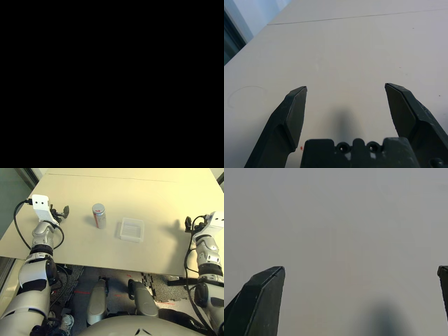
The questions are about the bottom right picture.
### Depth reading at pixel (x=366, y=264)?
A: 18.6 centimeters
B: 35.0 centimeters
A

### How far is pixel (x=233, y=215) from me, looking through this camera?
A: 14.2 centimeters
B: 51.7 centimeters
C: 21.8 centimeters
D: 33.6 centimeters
C

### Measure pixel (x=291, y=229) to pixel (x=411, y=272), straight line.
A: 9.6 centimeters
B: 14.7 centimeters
A

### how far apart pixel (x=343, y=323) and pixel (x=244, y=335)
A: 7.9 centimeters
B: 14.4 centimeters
A

